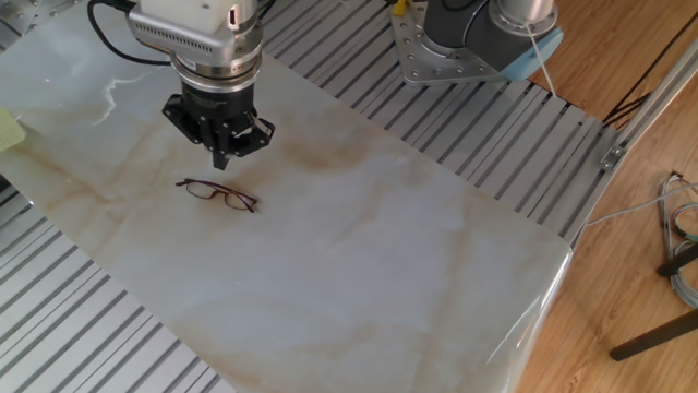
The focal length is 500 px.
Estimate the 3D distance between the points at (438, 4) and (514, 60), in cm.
17.8
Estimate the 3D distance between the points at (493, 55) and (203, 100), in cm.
58.0
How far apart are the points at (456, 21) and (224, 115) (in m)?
0.565
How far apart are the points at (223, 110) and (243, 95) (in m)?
0.027
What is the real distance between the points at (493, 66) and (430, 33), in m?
0.155
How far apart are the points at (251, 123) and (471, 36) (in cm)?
52.5
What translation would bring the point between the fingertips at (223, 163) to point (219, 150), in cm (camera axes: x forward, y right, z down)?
-2.8, 0.3, -1.4
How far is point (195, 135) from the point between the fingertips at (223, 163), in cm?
6.4
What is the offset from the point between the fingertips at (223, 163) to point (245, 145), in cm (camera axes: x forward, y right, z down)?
-6.2, 4.2, -1.6
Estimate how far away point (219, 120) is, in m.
0.568
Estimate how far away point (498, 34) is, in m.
0.852
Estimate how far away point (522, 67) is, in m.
0.865
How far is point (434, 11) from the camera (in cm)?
95.0
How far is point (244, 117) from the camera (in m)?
0.554
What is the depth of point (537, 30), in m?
0.824
